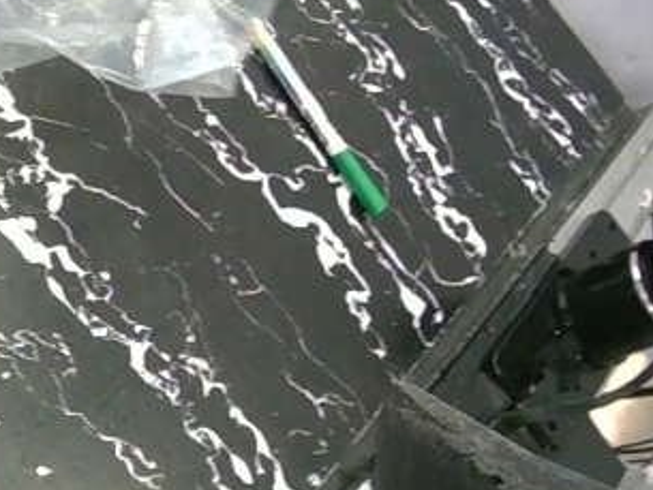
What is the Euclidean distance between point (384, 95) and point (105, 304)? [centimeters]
about 26.5 centimeters
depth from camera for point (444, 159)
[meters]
about 0.621 meters
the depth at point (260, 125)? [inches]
about 20.7 inches
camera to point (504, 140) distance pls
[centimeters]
about 67.1 centimeters
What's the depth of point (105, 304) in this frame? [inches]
about 16.4 inches
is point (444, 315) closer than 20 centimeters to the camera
no
